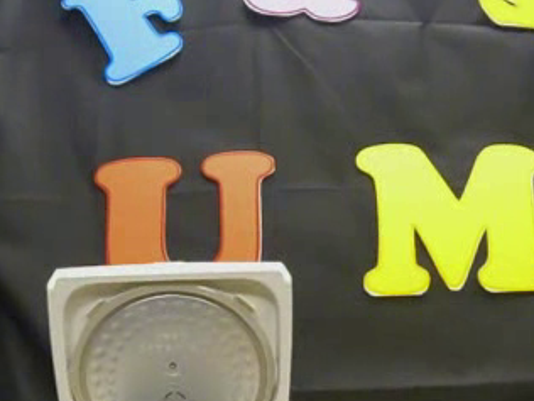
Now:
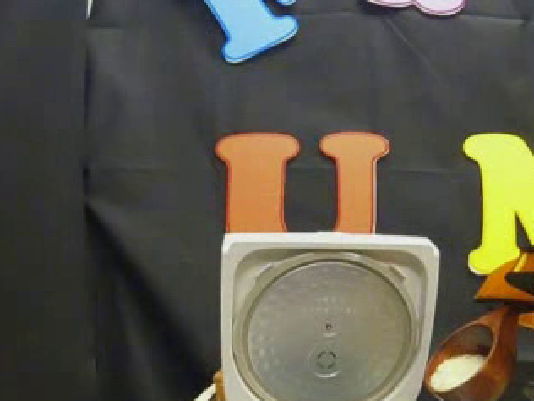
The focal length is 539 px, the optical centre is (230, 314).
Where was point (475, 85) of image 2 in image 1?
[370, 94]
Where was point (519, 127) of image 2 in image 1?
[418, 136]
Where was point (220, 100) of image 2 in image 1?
[101, 125]
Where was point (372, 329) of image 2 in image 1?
[222, 365]
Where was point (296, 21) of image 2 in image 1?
[181, 37]
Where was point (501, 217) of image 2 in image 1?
[398, 233]
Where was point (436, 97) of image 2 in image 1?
[327, 109]
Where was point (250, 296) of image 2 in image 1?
[84, 336]
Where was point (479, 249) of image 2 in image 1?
[375, 269]
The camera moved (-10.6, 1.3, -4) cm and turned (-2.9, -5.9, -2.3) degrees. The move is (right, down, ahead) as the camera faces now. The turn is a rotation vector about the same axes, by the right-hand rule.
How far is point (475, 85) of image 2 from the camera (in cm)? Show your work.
Same point in image 1: (370, 94)
Lens distortion: too large to triangulate
Estimated depth ≈ 82.2 cm
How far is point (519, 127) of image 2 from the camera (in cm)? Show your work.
Same point in image 1: (418, 136)
Lens distortion: too large to triangulate
Estimated depth ≈ 80.9 cm
